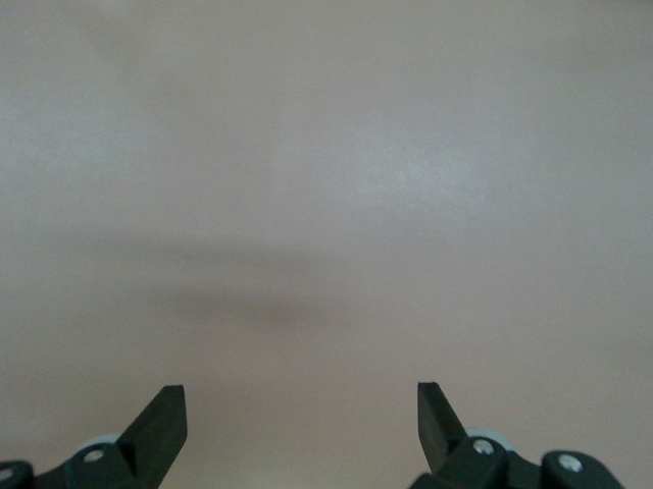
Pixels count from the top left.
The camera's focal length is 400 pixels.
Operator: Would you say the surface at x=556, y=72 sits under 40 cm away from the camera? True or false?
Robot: False
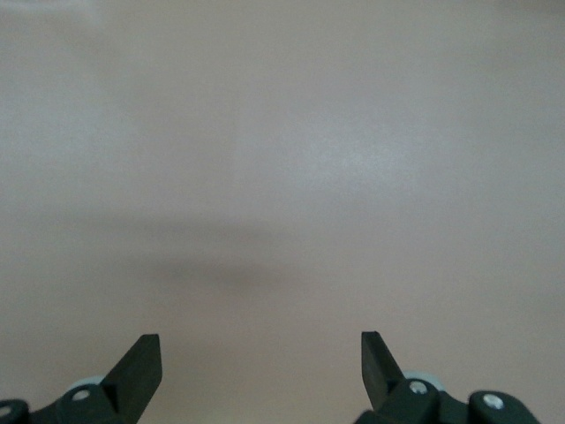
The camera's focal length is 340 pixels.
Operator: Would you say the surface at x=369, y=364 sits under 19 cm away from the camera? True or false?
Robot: True
